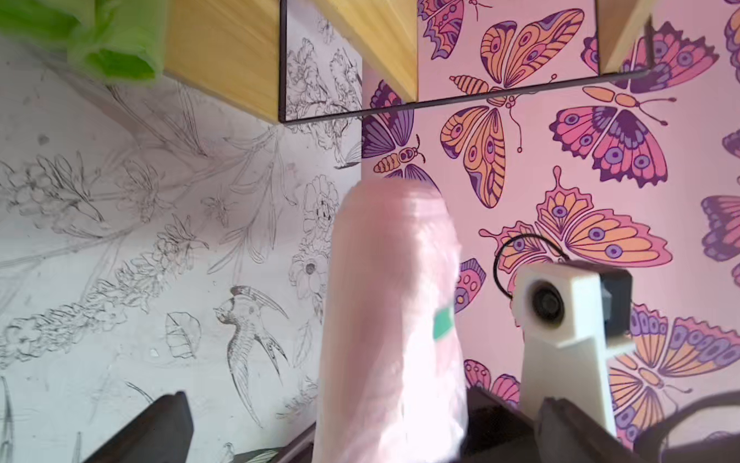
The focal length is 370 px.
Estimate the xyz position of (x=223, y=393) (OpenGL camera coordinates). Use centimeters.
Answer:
(-14.3, -14.6, -36.7)

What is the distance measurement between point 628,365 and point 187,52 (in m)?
0.676

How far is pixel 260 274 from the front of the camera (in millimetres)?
417

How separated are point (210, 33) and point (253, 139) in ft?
0.349

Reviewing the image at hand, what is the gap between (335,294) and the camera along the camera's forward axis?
127mm

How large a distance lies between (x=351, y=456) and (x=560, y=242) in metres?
0.567

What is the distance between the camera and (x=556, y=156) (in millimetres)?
599

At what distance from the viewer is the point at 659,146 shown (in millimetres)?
546

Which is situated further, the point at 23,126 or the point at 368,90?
the point at 368,90

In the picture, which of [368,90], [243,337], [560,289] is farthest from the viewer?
[368,90]

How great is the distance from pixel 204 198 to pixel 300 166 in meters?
0.166

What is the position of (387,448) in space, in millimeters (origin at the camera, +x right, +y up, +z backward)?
(5, -65, -124)

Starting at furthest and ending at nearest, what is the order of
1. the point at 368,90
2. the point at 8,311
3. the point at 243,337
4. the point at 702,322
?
the point at 368,90
the point at 702,322
the point at 243,337
the point at 8,311

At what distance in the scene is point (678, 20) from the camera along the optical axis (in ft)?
1.765

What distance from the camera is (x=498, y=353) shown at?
630mm

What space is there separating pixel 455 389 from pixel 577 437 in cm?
5.5

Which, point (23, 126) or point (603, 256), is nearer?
point (23, 126)

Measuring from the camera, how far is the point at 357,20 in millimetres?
231

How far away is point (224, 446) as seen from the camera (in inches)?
14.57

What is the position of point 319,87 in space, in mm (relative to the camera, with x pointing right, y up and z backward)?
(-75, 202, -538)

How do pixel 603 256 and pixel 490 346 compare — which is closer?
pixel 603 256

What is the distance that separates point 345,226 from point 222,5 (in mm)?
328

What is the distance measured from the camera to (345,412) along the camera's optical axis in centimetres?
12.3
